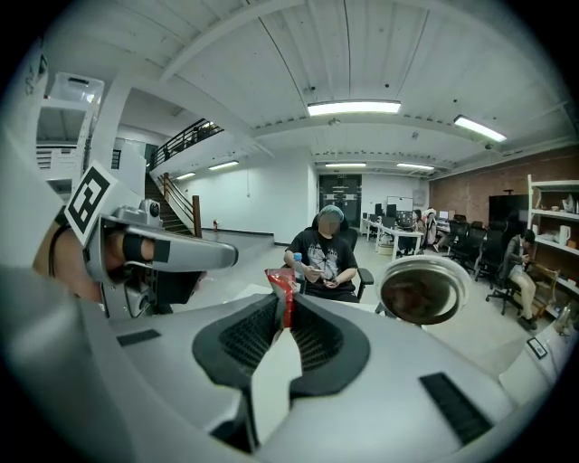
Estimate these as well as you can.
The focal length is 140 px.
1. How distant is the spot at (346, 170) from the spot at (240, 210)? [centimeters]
around 407.1 centimeters
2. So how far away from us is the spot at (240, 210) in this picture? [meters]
around 4.470 meters
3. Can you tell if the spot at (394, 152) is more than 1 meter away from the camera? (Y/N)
Y
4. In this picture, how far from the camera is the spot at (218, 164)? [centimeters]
around 404.2 centimeters
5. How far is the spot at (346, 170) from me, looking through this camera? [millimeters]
around 4586 millimeters
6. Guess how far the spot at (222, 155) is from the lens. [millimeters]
around 3856 millimeters
